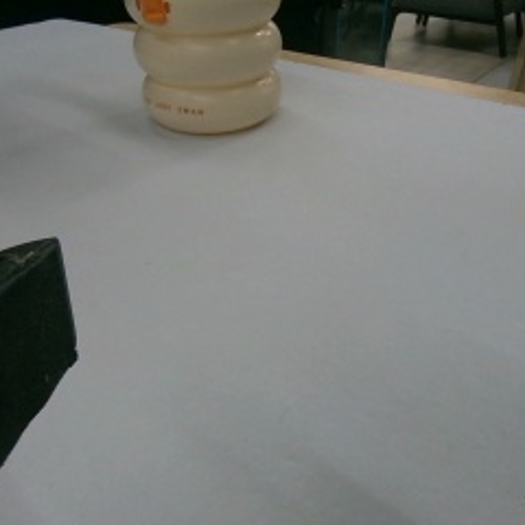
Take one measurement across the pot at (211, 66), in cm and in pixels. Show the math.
Real span ≈ 8.9 cm
Opposite edges: (141, 67), (274, 67)
Apparent span = 274 − 141 = 133 px
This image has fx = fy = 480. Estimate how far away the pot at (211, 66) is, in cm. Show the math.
Distance from the camera = focal length × real span / apparent span = 480 × 8.9 / 133 = 32.1 cm
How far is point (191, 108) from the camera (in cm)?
31.6
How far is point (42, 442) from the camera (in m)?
0.15
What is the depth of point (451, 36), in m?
3.52
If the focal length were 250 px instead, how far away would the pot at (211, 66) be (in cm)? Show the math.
Distance from the camera = focal length × real span / apparent span = 250 × 8.9 / 133 = 16.7 cm
